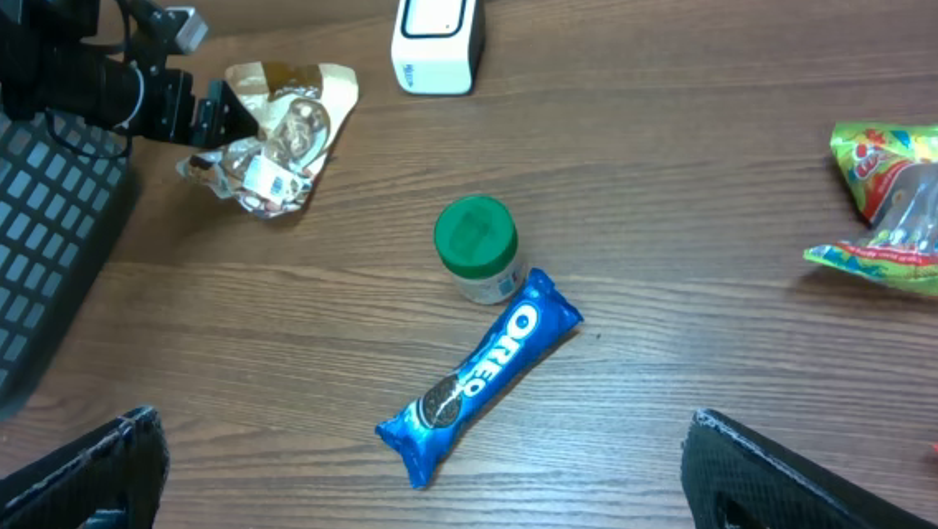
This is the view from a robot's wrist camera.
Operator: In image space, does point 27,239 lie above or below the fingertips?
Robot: Point 27,239 appears above the fingertips in the 2D image.
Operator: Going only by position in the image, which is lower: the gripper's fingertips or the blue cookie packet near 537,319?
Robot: The gripper's fingertips are lower in the image.
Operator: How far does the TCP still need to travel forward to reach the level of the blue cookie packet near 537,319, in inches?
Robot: 11.5 in or so.
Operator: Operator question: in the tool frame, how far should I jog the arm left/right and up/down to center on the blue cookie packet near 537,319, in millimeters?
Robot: Move 91 mm to the right and 164 mm down.
